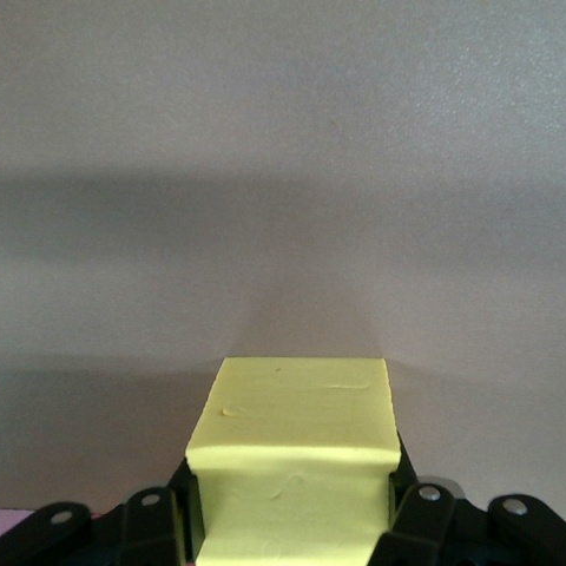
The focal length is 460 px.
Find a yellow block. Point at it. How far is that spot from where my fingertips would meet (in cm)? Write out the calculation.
Where the fingertips would meet: at (299, 450), depth ≈ 16.4 cm
Yellow block: at (294, 451), depth ≈ 12.2 cm
Forward = object depth − fingertip depth = 12.2 − 16.4 = -4.2 cm
Right of the fingertips ≈ 0.1 cm
Down from the fingertips ≈ -1.5 cm
Total distance = √(forward² + right² + down²) = √((-4.2)² + 0.1² + (-1.5)²) = 4.5 cm
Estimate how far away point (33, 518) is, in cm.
10.3
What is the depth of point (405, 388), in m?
0.183
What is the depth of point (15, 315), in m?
0.176
